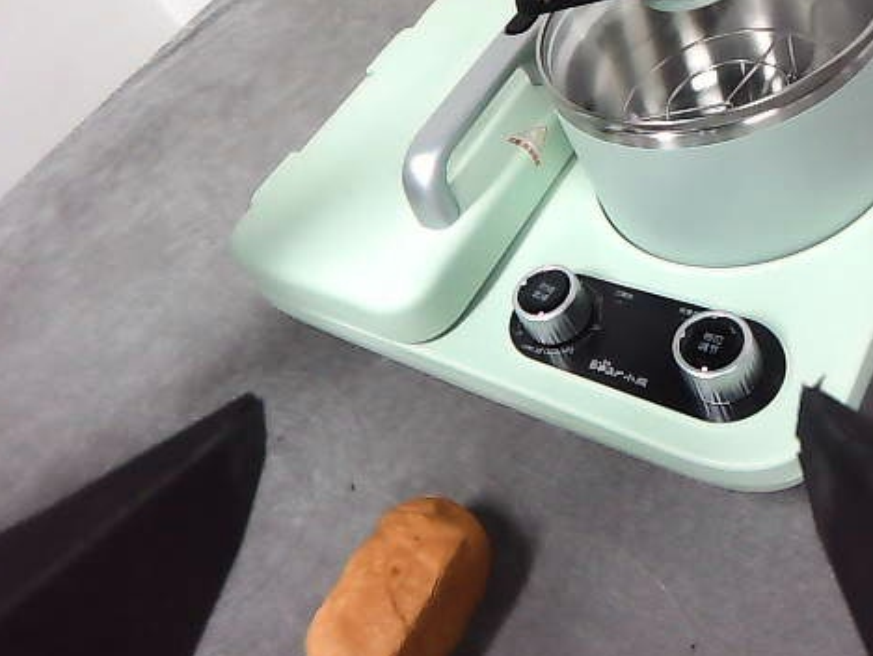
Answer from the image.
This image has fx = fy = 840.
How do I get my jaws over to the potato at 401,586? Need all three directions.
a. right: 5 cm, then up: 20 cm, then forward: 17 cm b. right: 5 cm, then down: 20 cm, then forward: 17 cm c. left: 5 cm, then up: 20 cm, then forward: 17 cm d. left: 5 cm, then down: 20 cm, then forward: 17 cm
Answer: d.
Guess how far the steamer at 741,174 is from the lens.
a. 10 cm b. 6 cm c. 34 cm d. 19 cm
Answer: c.
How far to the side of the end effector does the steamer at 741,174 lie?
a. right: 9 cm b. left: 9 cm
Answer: a.
